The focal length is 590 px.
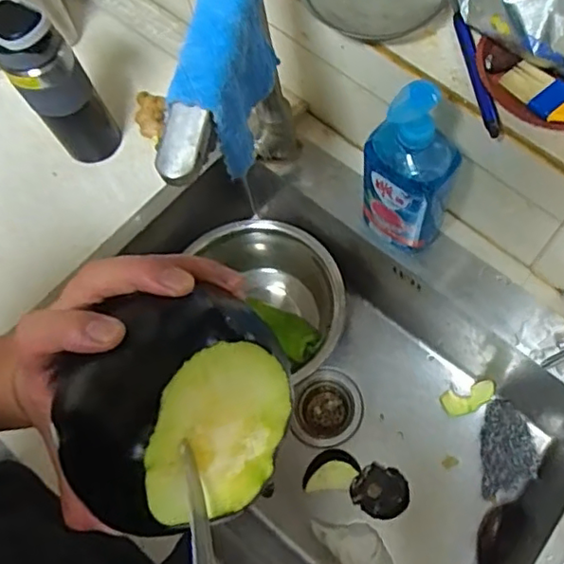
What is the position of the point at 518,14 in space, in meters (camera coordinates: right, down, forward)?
(0.227, -0.258, 0.523)

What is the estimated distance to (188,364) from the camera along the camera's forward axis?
265mm

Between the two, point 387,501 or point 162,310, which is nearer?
point 162,310

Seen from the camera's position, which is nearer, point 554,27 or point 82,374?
point 82,374

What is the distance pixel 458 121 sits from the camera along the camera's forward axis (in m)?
0.603

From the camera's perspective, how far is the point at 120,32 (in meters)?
0.947

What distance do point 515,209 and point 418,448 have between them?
0.381 metres

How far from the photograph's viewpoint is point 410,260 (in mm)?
746

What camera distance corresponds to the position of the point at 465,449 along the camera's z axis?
835mm

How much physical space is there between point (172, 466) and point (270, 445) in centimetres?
5.3

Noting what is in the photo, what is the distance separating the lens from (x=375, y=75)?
660 mm

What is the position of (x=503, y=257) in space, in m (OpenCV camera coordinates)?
(0.291, -0.032, 0.732)

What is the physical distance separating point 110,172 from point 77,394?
0.607 m

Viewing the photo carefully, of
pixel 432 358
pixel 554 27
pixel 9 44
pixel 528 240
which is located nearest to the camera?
pixel 554 27

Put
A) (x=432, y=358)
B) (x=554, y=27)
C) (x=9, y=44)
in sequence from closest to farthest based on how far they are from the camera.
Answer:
(x=554, y=27), (x=9, y=44), (x=432, y=358)

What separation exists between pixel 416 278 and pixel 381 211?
0.113 metres

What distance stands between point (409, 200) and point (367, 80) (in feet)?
0.564

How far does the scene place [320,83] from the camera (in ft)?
2.602

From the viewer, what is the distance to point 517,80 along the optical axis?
557mm

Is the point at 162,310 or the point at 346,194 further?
the point at 346,194

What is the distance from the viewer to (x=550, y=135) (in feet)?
1.790

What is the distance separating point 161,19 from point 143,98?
148mm

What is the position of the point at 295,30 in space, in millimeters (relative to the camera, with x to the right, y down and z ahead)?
(19, -311, 712)
